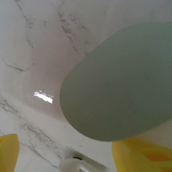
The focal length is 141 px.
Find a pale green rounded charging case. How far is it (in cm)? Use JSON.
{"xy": [122, 82], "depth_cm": 6.9}
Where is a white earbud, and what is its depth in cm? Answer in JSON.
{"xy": [81, 165], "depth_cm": 10.6}
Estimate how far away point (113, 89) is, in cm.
7.1
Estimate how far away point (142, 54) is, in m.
0.06
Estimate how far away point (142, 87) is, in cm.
6.6
